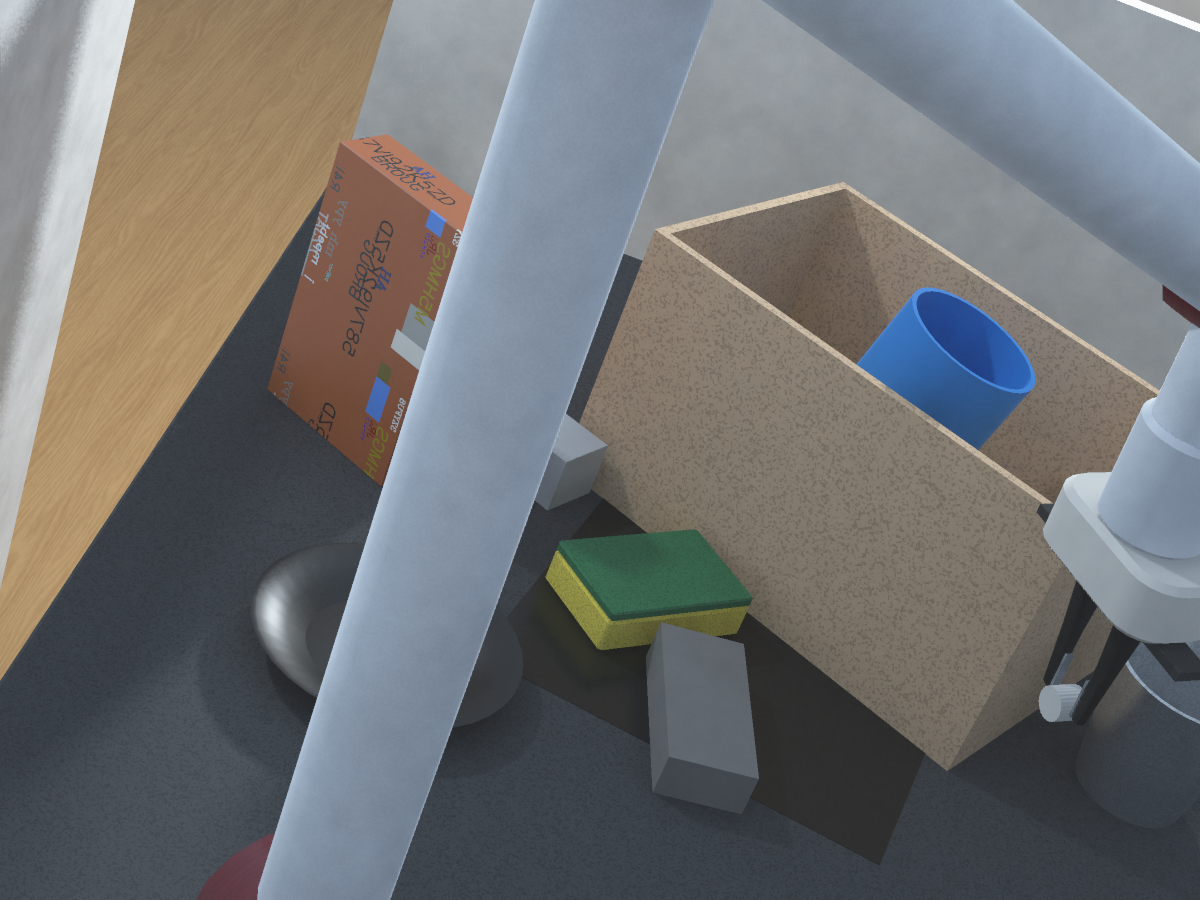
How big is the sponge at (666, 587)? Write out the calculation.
True span ~ 10.5 cm
Edges: (560, 597), (739, 581)
Span in pixels = sqrt((739 - 560)**2 + (597 - 581)**2) = 180 px
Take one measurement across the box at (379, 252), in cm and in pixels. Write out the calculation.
True span ~ 17.5 cm
Edges: (323, 436), (411, 152)
Span in pixels = sqrt((411 - 323)**2 + (436 - 152)**2) = 297 px
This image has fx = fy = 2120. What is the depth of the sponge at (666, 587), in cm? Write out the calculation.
Depth = focal length * true span / span in pixels = 2120 * 10.5 / 180 = 123.7 cm
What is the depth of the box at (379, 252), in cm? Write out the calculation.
Depth = focal length * true span / span in pixels = 2120 * 17.5 / 297 = 124.9 cm
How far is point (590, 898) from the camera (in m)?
0.995
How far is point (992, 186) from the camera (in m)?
1.571
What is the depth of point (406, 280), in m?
1.164
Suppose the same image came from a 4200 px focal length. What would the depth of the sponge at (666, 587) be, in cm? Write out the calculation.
Depth = focal length * true span / span in pixels = 4200 * 10.5 / 180 = 245.0 cm
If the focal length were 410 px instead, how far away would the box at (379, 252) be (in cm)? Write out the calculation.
Depth = focal length * true span / span in pixels = 410 * 17.5 / 297 = 24.2 cm
